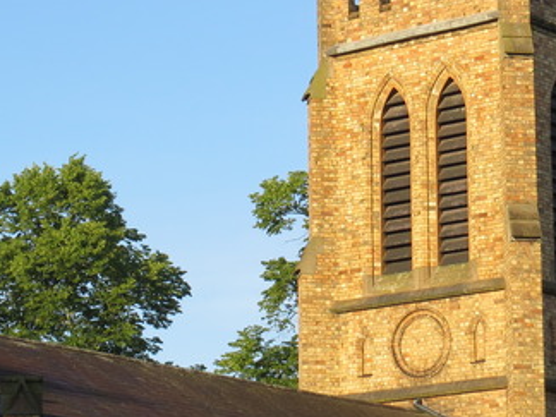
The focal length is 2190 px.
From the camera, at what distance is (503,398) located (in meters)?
41.8

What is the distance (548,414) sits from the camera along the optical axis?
4184 centimetres

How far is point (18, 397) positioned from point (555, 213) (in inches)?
814

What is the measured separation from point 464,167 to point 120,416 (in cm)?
1368

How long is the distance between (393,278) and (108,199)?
882 centimetres

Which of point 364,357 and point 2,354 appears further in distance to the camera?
point 364,357

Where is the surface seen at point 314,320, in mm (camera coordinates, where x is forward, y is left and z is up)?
(44351, -748, -2260)

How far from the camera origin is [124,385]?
3424cm

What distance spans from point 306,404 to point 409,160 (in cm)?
795

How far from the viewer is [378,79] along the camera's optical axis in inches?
1780

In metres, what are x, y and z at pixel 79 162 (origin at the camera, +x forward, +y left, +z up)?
(50.22, 4.55, 1.06)

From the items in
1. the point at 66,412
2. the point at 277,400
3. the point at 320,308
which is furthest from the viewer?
the point at 320,308

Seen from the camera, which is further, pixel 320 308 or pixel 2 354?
pixel 320 308

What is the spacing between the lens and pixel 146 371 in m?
35.8

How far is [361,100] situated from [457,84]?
2.30 metres

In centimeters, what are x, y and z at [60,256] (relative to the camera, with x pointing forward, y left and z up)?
(4815, 478, -106)

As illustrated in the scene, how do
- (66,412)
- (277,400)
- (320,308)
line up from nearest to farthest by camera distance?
(66,412) → (277,400) → (320,308)

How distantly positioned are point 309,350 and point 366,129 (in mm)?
4779

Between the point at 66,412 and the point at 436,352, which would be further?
the point at 436,352

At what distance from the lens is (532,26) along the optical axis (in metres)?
43.8

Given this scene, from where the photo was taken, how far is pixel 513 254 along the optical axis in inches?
1653

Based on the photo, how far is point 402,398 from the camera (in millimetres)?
43059

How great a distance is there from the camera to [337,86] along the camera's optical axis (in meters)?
45.8
